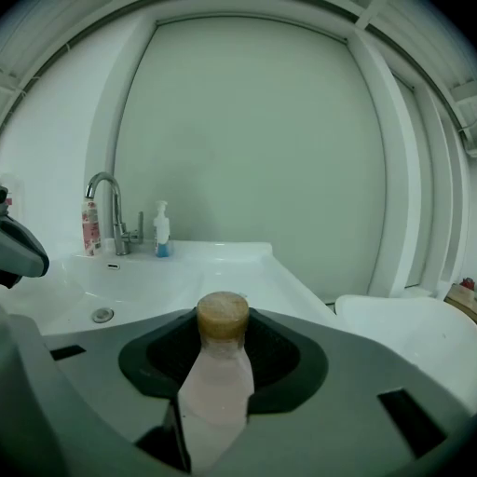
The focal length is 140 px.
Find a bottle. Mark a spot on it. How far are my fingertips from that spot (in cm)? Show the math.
Where the fingertips would meet: at (213, 304), depth ≈ 10.7 cm
Bottle: at (161, 223), depth ≈ 39.2 cm
Ahead = object depth - fingertip depth = 39.2 - 10.7 = 28.5 cm
Right of the fingertips ≈ -17.0 cm
Down from the fingertips ≈ -9.7 cm
Total distance = √(ahead² + right² + down²) = √(28.5² + (-17.0)² + (-9.7)²) = 34.6 cm
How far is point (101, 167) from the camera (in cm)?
52.4
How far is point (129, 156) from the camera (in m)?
0.57
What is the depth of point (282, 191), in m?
0.56
